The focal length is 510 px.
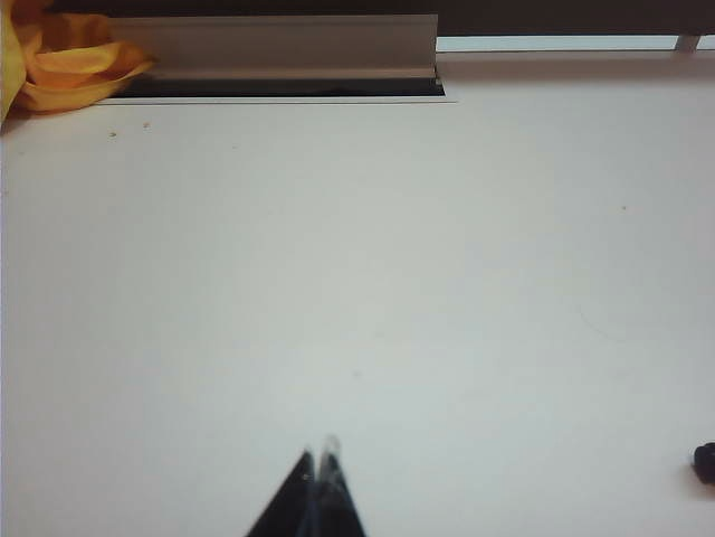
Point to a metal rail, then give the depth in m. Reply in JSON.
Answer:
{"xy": [280, 44], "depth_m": 0.581}

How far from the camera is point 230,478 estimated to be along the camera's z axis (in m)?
0.212

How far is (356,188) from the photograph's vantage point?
1.277 ft

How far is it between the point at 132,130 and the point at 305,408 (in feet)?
1.175

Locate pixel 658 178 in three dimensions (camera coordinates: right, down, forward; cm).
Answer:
(22.6, -7.1, 39.6)

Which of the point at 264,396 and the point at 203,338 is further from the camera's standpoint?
the point at 203,338

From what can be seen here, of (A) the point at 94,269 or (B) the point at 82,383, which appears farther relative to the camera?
(A) the point at 94,269

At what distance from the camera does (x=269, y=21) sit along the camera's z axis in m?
0.568

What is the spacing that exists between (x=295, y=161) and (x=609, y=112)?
30.7cm

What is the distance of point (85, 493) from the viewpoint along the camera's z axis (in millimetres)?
207

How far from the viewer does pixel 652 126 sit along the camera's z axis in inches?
18.32

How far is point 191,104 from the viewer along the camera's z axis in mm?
519

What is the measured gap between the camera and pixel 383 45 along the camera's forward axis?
22.93 inches

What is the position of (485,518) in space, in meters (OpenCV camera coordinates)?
(0.046, 0.096, 0.198)

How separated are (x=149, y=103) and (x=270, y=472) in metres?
0.440

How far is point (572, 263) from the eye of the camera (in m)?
0.317

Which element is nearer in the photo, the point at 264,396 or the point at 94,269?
the point at 264,396

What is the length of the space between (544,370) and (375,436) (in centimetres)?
9.2
